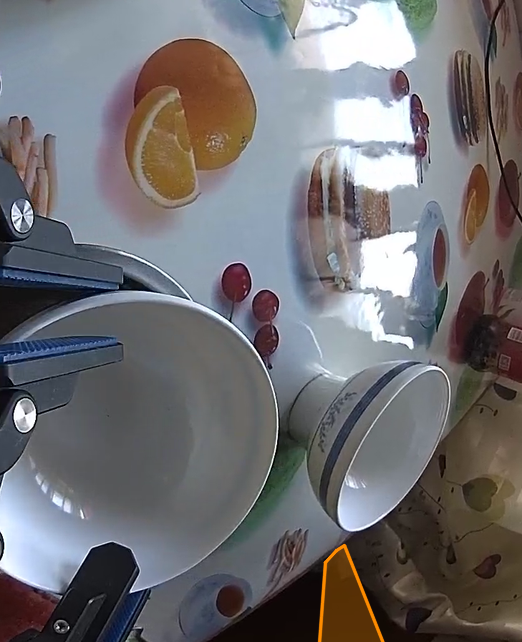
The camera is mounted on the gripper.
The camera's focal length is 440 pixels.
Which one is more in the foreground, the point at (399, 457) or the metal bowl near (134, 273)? the metal bowl near (134, 273)
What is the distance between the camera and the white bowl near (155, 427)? around 16.0 cm
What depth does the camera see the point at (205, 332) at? around 13.9 cm
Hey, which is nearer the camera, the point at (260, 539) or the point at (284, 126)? the point at (284, 126)
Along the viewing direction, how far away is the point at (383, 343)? around 33.2 cm
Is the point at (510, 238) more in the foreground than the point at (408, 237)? no
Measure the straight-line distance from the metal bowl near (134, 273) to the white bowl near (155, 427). around 5.9 cm
